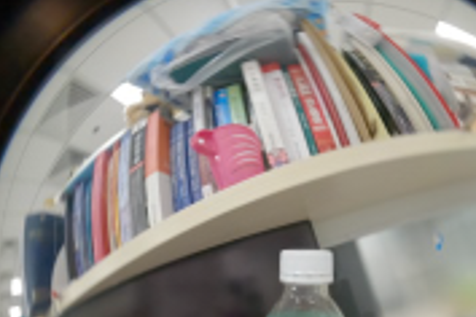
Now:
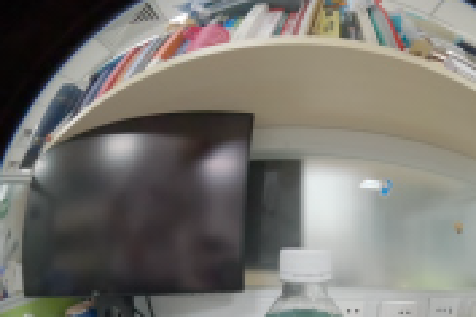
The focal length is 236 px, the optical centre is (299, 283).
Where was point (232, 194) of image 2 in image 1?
hidden
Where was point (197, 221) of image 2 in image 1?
out of view
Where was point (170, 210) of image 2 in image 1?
out of view
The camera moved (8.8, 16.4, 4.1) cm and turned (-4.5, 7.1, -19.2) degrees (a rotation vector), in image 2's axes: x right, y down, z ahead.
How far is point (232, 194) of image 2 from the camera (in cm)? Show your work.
Match in image 1: hidden, so can't triangulate
Depth ≈ 34.6 cm
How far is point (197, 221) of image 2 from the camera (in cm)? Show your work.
Match in image 1: out of view, so can't triangulate
Depth ≈ 33.6 cm
